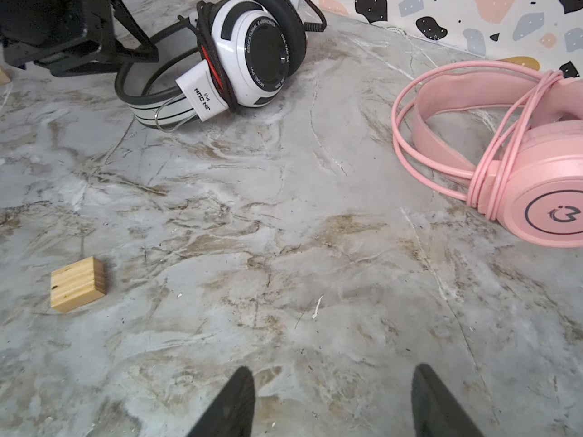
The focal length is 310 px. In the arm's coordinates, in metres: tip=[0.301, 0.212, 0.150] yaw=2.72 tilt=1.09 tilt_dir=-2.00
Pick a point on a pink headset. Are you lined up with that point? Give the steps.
Pink headset: at (568, 185)
Spot straight below the gripper: (330, 414)
Error right in the picture ≈ 0.166 m
Error up in the picture ≈ 0.119 m
Picture right, in the arm's axes = (cos(yaw), sin(yaw)) = (cos(2.72), sin(2.72)) = (-0.912, 0.409)
Picture up, in the arm's axes = (-sin(yaw), cos(yaw)) = (-0.409, -0.912)
Move = error right * picture right + error up * picture up = 0.166 * (-0.912, 0.409) + 0.119 * (-0.409, -0.912) = (-0.200, -0.041) m
Target = tip + move = (0.301, 0.212) + (-0.200, -0.041) = (0.101, 0.171) m
Distance to move = sqrt((-0.200)^2 + (-0.041)^2) = 0.204 m
Lined up (within 0.02 m)? 0.204 >= 0.02, so no
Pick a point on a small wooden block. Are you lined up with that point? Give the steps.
Small wooden block: at (79, 280)
Spot straight below the gripper: (330, 414)
Error right in the picture ≈ -0.193 m
Error up in the picture ≈ 0.082 m
Picture right, in the arm's axes = (cos(yaw), sin(yaw)) = (cos(2.72), sin(2.72)) = (-0.912, 0.409)
Picture up, in the arm's axes = (-sin(yaw), cos(yaw)) = (-0.409, -0.912)
Move = error right * picture right + error up * picture up = -0.193 * (-0.912, 0.409) + 0.082 * (-0.409, -0.912) = (0.142, -0.154) m
Target = tip + move = (0.301, 0.212) + (0.142, -0.154) = (0.443, 0.058) m
Distance to move = sqrt(0.142^2 + (-0.154)^2) = 0.209 m
Lined up (within 0.02 m)? 0.209 >= 0.02, so no
